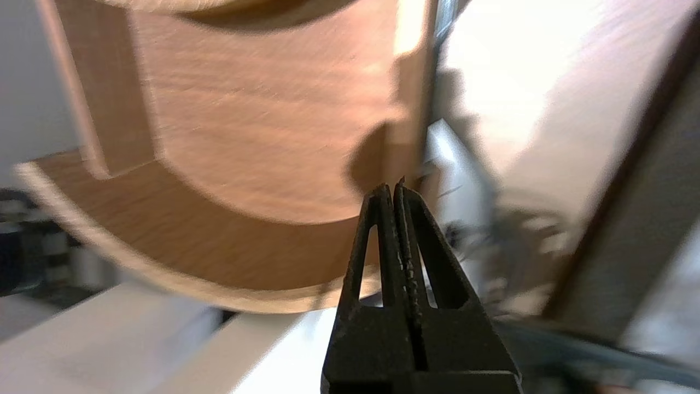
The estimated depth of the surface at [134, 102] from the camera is 32.7 cm.
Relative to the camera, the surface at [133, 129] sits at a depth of 33.1 cm.
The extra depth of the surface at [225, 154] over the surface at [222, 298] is 7.3 cm.
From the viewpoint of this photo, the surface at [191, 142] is 35.5 cm away.
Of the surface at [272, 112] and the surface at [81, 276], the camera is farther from the surface at [81, 276].
